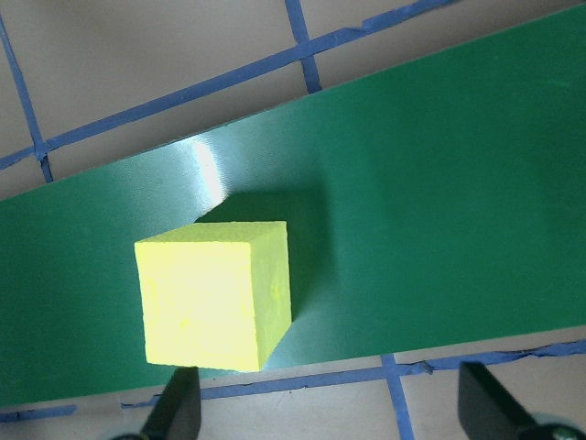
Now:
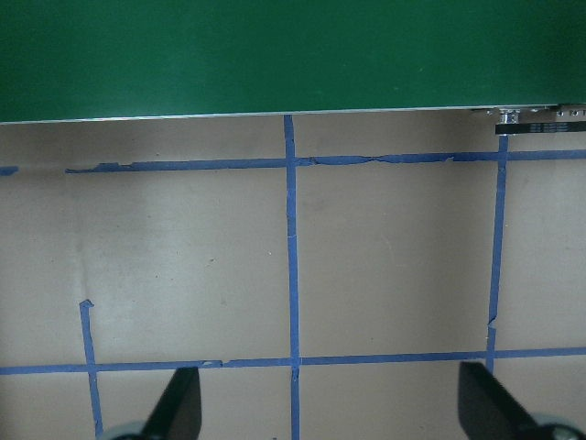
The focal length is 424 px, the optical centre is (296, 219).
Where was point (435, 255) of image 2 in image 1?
out of view
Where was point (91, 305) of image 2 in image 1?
out of view
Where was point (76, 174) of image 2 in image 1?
[133, 409]
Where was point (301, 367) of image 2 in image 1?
out of view
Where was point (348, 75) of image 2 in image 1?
[452, 287]
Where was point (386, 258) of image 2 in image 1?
out of view
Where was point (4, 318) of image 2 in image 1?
out of view
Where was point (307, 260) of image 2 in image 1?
out of view
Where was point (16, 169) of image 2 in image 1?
[74, 407]
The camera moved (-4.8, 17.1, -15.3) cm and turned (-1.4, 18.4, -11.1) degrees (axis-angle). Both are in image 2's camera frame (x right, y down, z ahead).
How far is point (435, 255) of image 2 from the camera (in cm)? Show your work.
Match in image 1: out of view, so can't triangulate
Depth by eye ≈ 49.7 cm
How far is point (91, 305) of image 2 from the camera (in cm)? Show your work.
Match in image 1: out of view, so can't triangulate
Depth by eye ≈ 49.9 cm
